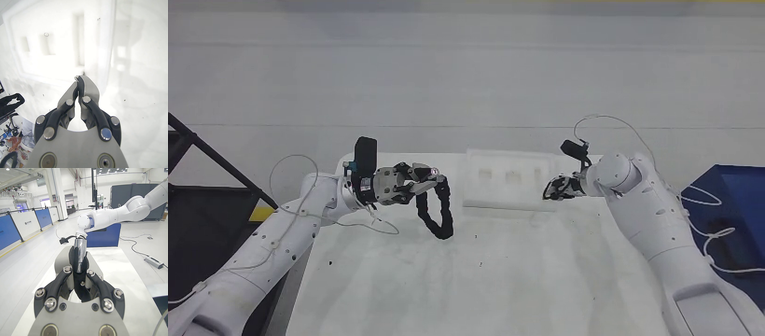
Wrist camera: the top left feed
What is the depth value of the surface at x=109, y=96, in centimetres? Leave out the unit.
19.7
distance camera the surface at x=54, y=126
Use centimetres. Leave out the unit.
6.1
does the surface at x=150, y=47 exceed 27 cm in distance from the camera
no
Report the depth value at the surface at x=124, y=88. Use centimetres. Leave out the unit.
17.4
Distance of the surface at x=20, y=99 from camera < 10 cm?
no
